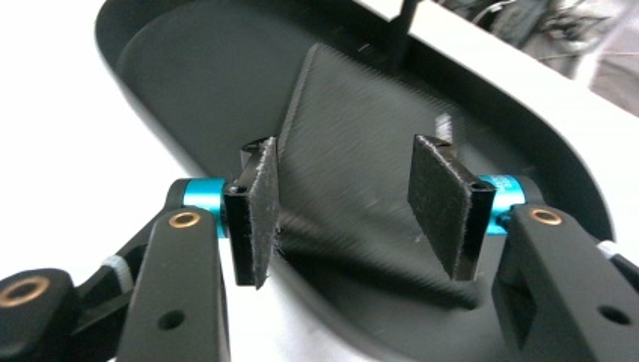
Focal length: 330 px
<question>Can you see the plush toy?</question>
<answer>no</answer>
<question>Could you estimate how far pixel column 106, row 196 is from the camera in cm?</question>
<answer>15.0 centimetres</answer>
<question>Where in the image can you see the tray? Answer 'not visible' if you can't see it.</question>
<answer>column 174, row 68</answer>
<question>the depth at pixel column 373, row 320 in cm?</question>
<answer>13.0 centimetres</answer>
